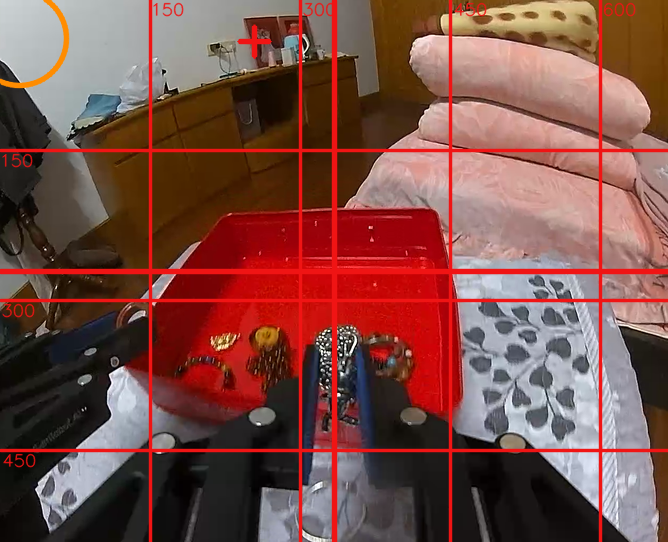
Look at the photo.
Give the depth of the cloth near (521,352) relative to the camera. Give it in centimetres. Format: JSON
{"answer_cm": 24.9}
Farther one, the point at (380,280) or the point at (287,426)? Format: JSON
{"answer": "point at (380,280)"}
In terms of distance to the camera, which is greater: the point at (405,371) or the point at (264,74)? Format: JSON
{"answer": "point at (264,74)"}
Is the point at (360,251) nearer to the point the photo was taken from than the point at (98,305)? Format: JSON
{"answer": true}
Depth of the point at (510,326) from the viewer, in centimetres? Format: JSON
{"answer_cm": 27.3}
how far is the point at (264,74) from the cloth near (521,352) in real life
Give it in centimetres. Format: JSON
{"answer_cm": 195.5}
